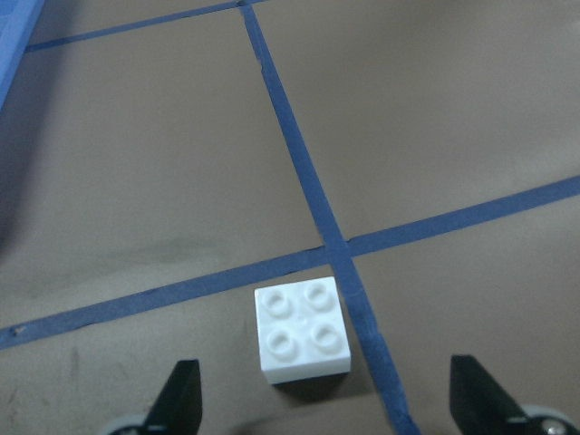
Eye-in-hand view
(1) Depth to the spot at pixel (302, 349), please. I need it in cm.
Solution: The spot at pixel (302, 349) sits about 15 cm away.
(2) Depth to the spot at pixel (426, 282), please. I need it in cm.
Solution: The spot at pixel (426, 282) sits about 18 cm away.
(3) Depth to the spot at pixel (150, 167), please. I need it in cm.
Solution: The spot at pixel (150, 167) sits about 24 cm away.
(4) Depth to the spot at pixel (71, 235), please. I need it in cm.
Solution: The spot at pixel (71, 235) sits about 21 cm away.
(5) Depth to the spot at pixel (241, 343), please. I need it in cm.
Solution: The spot at pixel (241, 343) sits about 17 cm away.
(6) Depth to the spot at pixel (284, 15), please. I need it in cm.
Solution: The spot at pixel (284, 15) sits about 32 cm away.
